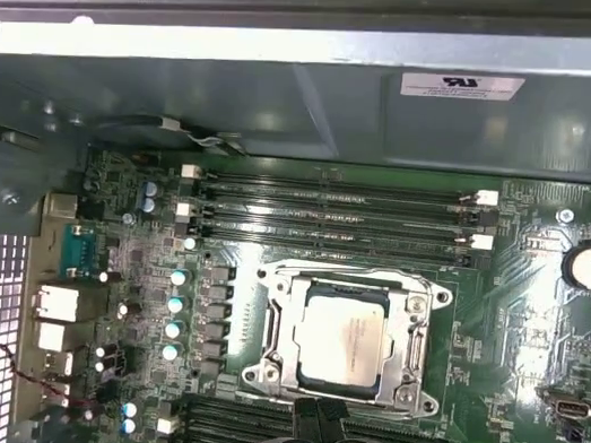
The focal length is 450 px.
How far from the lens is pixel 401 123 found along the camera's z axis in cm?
16.6

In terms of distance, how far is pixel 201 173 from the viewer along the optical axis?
0.24 meters

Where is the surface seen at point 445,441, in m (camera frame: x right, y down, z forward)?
(0.076, 0.111, 0.220)

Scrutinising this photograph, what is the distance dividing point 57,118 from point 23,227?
64 millimetres

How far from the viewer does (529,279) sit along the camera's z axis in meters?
0.22

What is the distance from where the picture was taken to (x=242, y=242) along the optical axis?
24.7 centimetres

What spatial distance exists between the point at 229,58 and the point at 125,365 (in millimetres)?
212

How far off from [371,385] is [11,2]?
207 mm

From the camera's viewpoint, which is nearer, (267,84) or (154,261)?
(267,84)

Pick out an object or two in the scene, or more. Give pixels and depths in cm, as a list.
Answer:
- motherboard (518, 309): 22.1 cm
- case wall (446, 85): 12.4 cm
- cpu (346, 342): 22.6 cm

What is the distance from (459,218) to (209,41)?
6.61 inches

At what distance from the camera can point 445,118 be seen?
6.07 inches

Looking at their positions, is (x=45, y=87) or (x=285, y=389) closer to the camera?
(x=45, y=87)

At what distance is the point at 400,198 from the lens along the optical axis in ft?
0.76

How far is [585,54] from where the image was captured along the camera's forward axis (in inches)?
3.25

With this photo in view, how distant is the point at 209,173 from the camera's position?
246mm

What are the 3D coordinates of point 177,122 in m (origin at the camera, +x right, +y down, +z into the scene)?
(-0.055, -0.046, 0.213)

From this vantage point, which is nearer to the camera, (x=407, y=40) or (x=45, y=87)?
(x=407, y=40)
